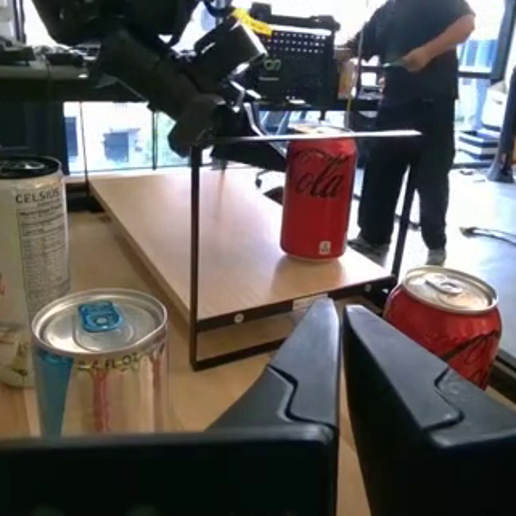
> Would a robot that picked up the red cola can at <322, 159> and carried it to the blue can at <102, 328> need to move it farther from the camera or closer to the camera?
Closer.
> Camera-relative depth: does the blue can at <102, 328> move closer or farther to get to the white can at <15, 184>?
Farther.
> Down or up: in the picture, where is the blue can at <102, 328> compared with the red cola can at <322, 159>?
Down.
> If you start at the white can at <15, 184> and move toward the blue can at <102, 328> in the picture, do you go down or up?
Down.
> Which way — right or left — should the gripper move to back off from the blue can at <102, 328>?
Right.
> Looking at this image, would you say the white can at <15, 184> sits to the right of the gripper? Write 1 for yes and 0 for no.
0
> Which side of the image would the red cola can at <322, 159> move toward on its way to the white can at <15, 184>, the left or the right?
Left.
